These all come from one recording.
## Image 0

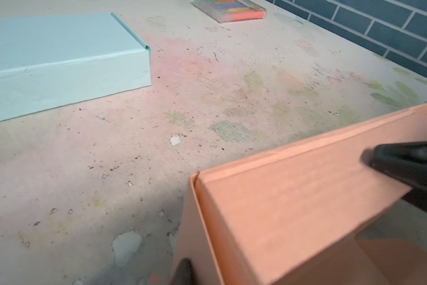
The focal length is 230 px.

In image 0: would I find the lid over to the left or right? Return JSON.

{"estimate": "left"}

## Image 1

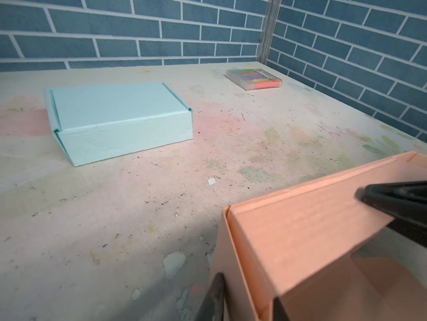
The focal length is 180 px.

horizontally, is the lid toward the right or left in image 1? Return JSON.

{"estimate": "left"}

